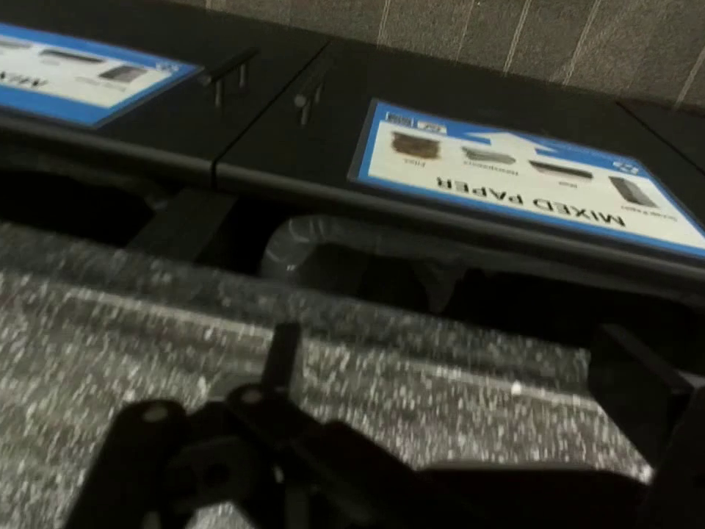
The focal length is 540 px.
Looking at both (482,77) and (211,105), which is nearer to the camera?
(211,105)

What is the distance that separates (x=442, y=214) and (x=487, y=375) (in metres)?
0.179

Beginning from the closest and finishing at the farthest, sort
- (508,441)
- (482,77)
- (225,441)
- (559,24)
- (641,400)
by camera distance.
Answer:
1. (225,441)
2. (641,400)
3. (508,441)
4. (482,77)
5. (559,24)

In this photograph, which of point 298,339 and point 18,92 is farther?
point 18,92

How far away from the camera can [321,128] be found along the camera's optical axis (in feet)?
1.550

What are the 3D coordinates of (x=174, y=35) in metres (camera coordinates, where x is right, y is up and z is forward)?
(-0.223, 0.287, 0.674)

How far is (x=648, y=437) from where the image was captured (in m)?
0.131

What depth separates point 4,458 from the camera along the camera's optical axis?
275mm

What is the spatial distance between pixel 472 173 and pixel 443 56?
590mm

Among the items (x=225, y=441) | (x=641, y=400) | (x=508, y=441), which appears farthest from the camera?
(x=508, y=441)

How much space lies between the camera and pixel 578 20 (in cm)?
90.3

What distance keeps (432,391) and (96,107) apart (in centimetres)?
35.2

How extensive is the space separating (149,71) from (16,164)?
181 millimetres

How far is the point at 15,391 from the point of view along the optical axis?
0.812 feet

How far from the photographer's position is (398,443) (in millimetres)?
238

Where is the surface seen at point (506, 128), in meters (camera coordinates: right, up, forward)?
(0.165, 0.146, 0.583)

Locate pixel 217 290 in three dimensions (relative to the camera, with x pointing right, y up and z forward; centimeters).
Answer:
(-5.6, -1.1, 22.5)

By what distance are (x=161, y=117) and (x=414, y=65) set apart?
466 mm

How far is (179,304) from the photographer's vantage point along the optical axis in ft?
0.702

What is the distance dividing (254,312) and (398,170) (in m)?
0.239

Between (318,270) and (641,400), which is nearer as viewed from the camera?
(641,400)

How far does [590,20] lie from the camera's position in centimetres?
90.1

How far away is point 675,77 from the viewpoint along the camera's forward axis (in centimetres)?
93.0
